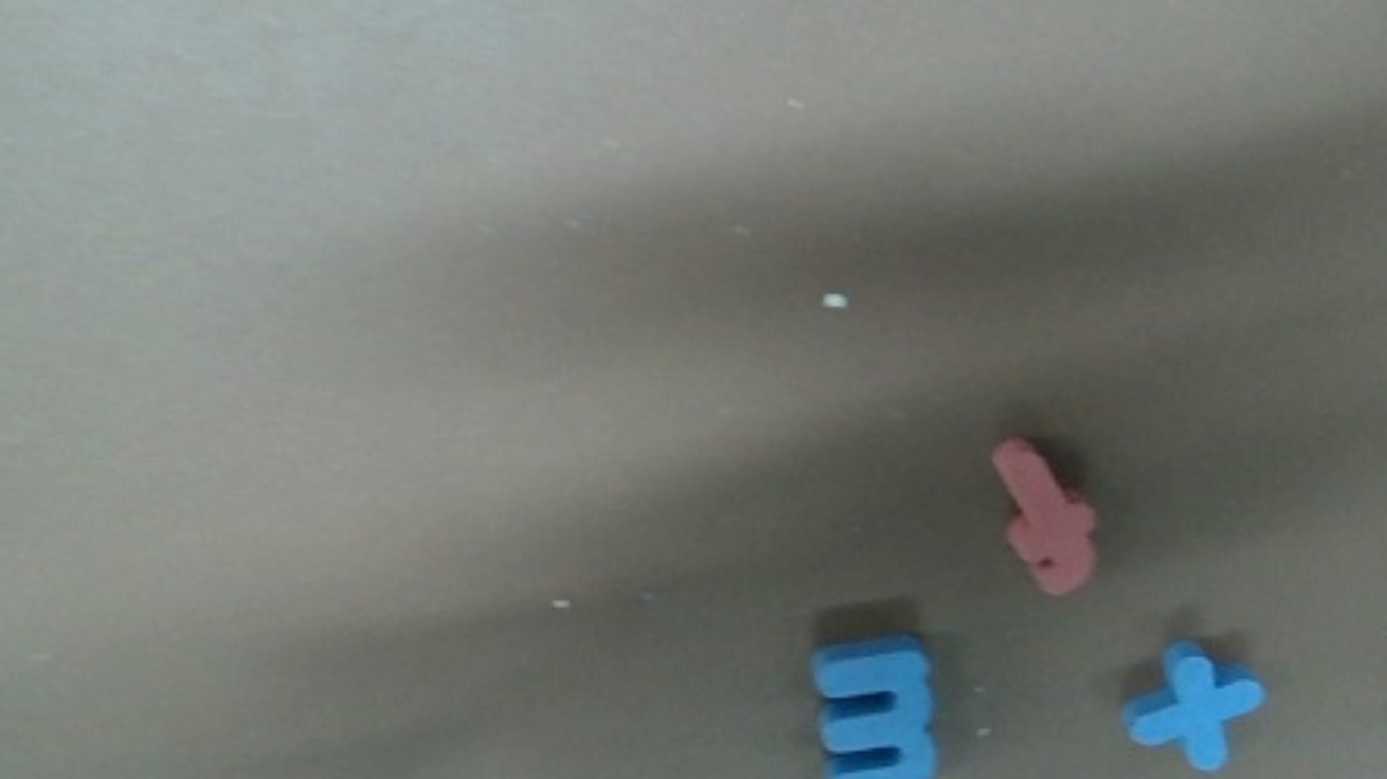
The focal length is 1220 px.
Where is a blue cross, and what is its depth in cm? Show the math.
Position in the image: (1206, 692)
Edges: (1170, 744), (1218, 663)
Span in pixels = √((1218 − 1170)² + (744 − 663)²) = 94 px
True span ≈ 2.1 cm
Distance from the camera = focal length × true span ÷ span in pixels = 1220 × 2.1 ÷ 94 = 27.3 cm
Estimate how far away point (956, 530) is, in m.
0.257
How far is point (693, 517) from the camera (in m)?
0.253
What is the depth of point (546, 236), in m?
0.234
